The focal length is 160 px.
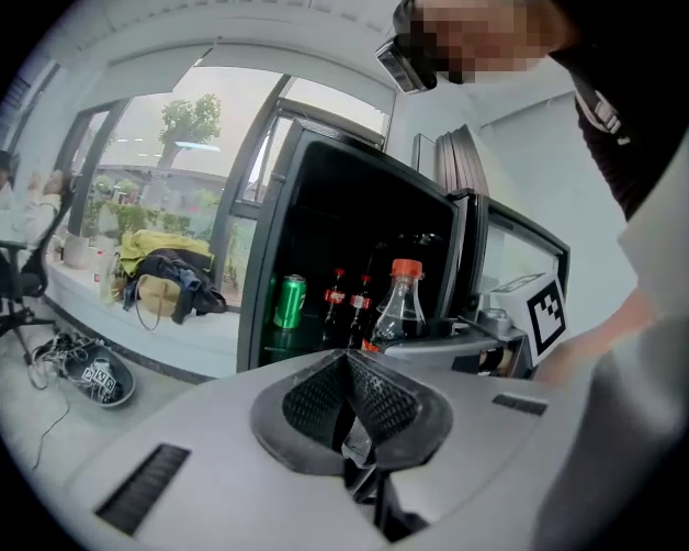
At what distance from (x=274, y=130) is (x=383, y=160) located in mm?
1189

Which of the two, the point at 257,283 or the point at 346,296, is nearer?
the point at 257,283

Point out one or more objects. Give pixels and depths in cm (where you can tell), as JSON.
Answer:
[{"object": "bottle", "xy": [401, 307]}, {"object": "open fridge", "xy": [322, 247], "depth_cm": 52.8}]

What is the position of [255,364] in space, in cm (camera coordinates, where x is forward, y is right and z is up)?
(21.5, -13.5, -13.6)

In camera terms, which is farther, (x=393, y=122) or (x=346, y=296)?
(x=393, y=122)

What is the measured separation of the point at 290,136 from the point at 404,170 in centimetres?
19.5

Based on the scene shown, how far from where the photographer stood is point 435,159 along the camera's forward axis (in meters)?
0.84

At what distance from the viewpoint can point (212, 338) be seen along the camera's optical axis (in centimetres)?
65.3

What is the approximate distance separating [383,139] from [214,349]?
1.77m

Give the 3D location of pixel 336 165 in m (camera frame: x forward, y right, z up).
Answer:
(0.254, -0.014, 0.190)

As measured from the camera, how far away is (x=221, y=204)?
0.78 m

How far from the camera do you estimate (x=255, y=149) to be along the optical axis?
805 millimetres

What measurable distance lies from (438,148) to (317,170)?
1038mm

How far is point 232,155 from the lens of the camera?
31.92 inches

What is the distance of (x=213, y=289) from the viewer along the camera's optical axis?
78.9 centimetres

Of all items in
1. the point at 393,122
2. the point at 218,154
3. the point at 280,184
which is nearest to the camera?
the point at 280,184

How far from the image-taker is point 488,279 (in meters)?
0.30

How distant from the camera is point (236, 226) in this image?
88.3cm
